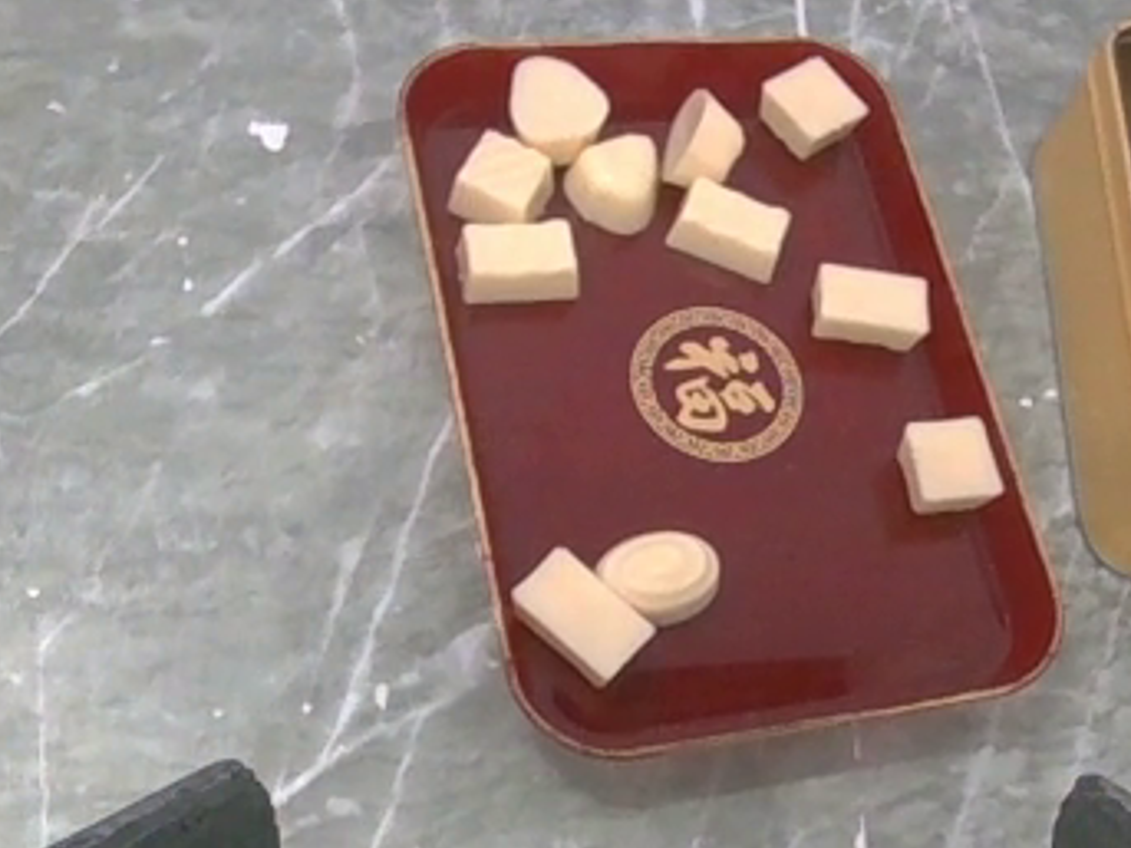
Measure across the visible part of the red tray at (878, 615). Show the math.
Actual size ≈ 16.7 cm
Edge pixels: (458, 423), (966, 324)
Apparent size = sqrt((966 - 458)^2 + (423 - 324)^2) = 518 px
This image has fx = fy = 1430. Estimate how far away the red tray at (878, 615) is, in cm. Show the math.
Depth = focal length * actual size / apparent size = 1430 * 16.7 / 518 = 46.1 cm
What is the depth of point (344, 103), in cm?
45.7
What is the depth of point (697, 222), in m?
0.454
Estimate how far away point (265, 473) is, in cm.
40.6
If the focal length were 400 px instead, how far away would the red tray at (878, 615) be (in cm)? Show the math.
Depth = focal length * actual size / apparent size = 400 * 16.7 / 518 = 12.9 cm
